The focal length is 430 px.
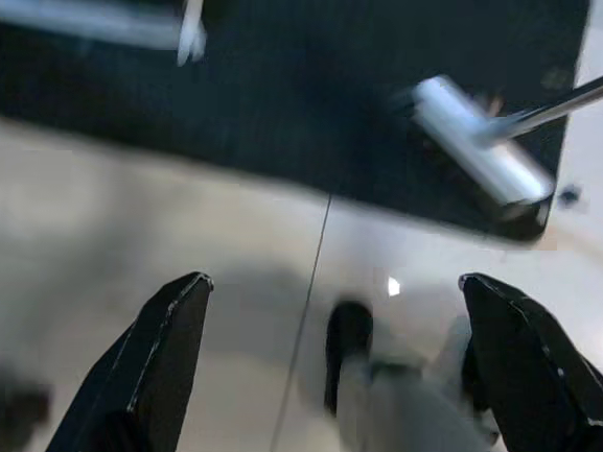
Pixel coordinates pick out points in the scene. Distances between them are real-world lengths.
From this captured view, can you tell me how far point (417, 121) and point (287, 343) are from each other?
403mm

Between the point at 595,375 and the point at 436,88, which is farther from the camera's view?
the point at 436,88

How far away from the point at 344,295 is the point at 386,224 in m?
0.129

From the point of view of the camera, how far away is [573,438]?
6.8 cm

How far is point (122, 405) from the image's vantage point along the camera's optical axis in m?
0.067

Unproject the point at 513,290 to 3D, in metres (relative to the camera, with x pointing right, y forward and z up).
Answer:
(0.050, 0.099, -0.015)

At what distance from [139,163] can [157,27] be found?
0.213 metres

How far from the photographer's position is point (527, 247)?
66.7cm

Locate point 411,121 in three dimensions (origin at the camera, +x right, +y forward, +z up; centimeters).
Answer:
(17.2, 66.5, 16.4)

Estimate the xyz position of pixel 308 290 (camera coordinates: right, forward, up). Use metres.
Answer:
(0.012, 0.665, -0.101)

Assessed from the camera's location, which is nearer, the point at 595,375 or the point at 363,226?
the point at 595,375

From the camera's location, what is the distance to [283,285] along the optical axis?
2.181 ft

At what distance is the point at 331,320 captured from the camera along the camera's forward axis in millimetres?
656

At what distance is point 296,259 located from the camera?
2.185ft

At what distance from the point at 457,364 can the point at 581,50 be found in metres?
0.546

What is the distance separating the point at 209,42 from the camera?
2.183 ft

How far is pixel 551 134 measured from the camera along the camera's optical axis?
26.31 inches

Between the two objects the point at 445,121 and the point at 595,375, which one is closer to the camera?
the point at 595,375

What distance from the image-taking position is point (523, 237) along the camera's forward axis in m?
0.660

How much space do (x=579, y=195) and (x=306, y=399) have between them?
21.28 inches
